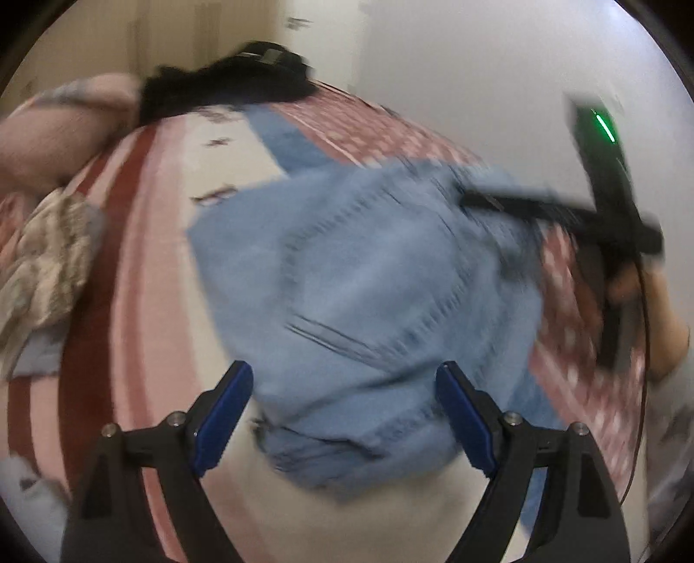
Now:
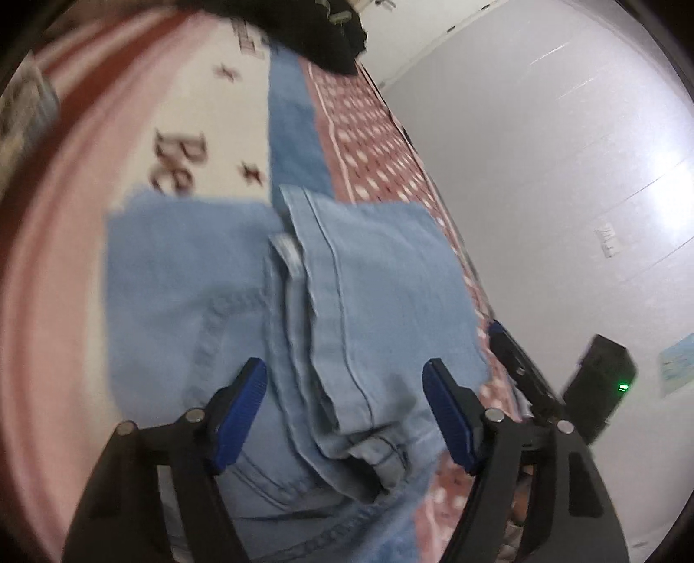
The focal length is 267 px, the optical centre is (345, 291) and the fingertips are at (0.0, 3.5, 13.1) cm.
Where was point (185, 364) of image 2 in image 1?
[275, 289]
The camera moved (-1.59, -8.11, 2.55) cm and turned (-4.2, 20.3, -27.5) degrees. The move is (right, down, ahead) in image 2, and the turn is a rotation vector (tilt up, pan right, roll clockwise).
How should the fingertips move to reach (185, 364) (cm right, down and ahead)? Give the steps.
Same point in image 1: (275, 289)
Lens distortion: too large to triangulate
Estimated depth ~ 12.1 cm
Right of the camera ~ -8.6 cm
Down from the camera ~ 3.9 cm
Offset = (right, down, depth) - fingertips = (-8.6, 3.9, 12.1) - (0.0, 3.5, 13.1) = (-8.6, 0.4, -1.0) cm
Between the fingers? no
